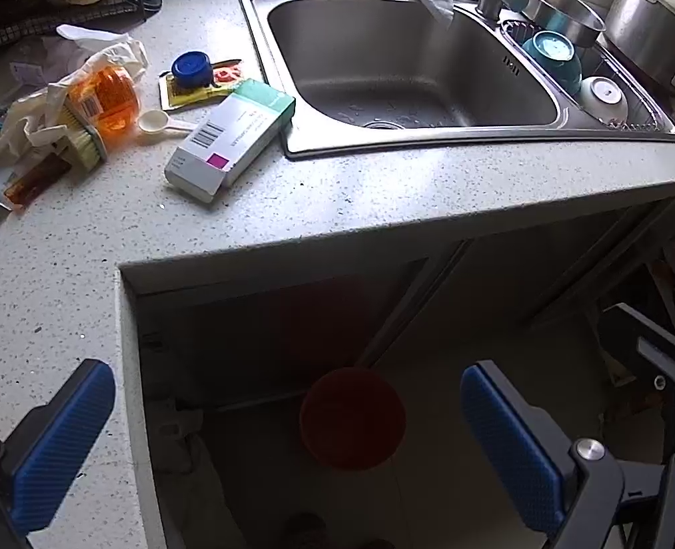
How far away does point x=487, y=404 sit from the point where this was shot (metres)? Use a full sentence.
Point x=487, y=404 appears at a camera distance of 0.099 m.
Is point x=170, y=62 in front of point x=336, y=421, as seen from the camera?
Yes
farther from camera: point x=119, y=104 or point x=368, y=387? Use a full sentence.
Comparing point x=119, y=104 with point x=368, y=387, the object at greater depth is point x=368, y=387.
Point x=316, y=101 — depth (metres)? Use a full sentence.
Looking through the camera, point x=316, y=101 is about 0.695 m away.
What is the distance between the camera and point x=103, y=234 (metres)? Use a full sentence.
Seen from the camera, point x=103, y=234 lies at a depth of 0.293 m.
